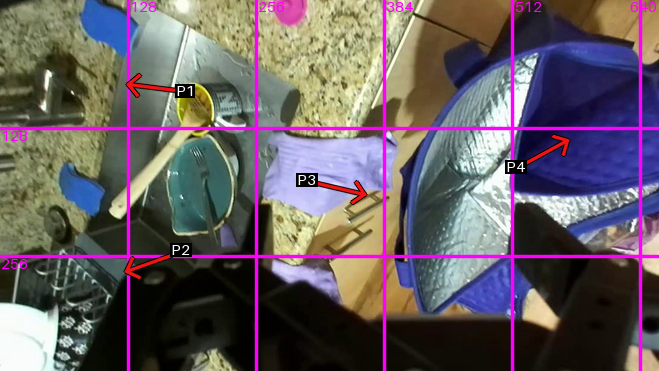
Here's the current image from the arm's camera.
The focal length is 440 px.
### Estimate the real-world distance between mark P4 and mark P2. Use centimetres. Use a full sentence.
Mark P4 and mark P2 are 78.0 centimetres apart.

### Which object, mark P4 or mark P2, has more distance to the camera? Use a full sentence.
Between mark P2 and mark P4, the one that lies farther from the camera is mark P2.

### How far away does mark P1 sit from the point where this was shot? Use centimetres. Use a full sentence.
The estimated depth of mark P1 from the camera is 82.5 centimetres.

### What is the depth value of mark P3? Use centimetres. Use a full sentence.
The distance from the camera to mark P3 is 88.1 centimetres.

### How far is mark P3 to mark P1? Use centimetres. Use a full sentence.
The actual distance between mark P3 and mark P1 is close to 50.4 centimetres.

